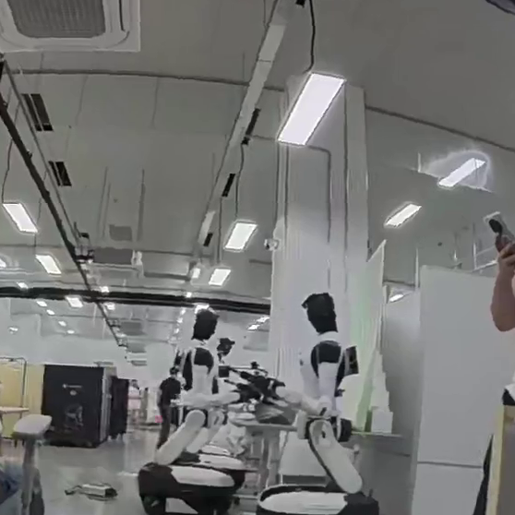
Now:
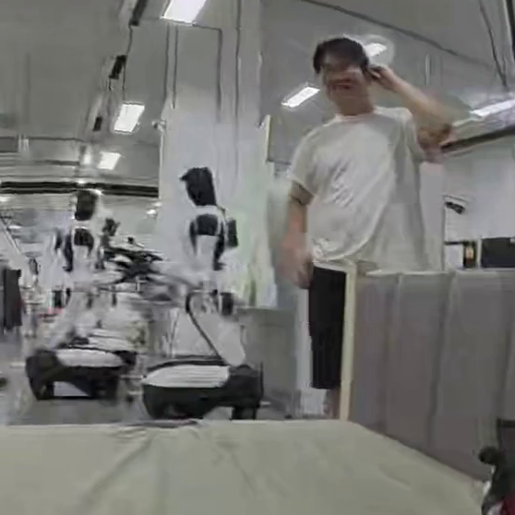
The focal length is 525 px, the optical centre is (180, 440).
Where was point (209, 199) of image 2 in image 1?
[330, 326]
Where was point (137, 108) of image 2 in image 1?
[249, 226]
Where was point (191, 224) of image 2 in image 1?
[312, 351]
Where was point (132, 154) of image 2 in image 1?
[242, 271]
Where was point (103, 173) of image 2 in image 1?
[213, 288]
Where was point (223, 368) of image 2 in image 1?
[340, 496]
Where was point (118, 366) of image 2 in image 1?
[230, 486]
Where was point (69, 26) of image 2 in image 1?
[183, 143]
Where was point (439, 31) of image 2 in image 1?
out of view
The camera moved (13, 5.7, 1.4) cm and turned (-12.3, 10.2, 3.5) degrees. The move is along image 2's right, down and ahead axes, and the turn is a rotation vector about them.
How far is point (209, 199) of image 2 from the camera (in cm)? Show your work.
In image 1: (330, 326)
Lens distortion: too large to triangulate
Depth by eye ≈ 288.4 cm
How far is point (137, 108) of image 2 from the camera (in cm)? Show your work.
In image 1: (249, 226)
Lens distortion: too large to triangulate
Depth by eye ≈ 622.6 cm
